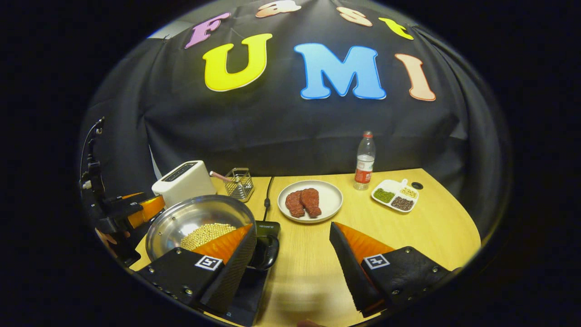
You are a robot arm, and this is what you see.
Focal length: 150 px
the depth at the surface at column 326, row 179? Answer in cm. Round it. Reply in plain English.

In camera coordinates, the surface at column 326, row 179 has a depth of 59 cm.

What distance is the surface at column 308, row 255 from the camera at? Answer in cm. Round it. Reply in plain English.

From where the picture was taken, the surface at column 308, row 255 is about 28 cm away.

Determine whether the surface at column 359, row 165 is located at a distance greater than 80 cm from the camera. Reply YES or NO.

NO.

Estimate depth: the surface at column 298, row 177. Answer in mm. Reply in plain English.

Along the camera's viewing axis, the surface at column 298, row 177 is 629 mm out.

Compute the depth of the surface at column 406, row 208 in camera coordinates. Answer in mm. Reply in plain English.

In this image, the depth of the surface at column 406, row 208 is roughly 328 mm.

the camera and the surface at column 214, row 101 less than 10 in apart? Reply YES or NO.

NO.

